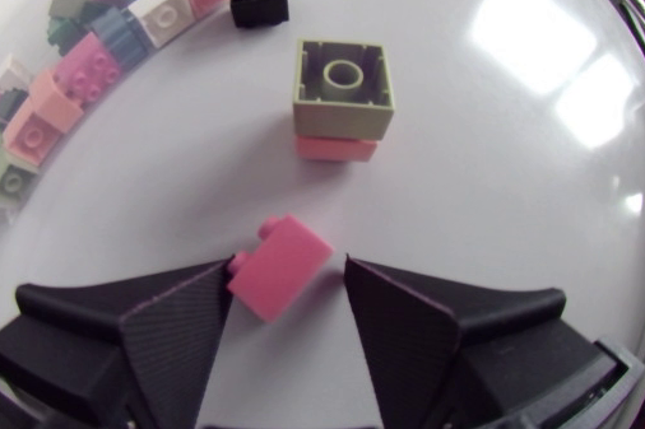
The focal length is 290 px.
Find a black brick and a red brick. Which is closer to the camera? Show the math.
Black brick: pixel (258, 0), depth ≈ 13.2 cm
Red brick: pixel (278, 267), depth ≈ 9.3 cm
Depths: 9.3 < 13.2
Closer to the camera: red brick
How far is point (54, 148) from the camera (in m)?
0.14
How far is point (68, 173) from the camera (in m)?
0.14
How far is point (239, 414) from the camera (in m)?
0.10
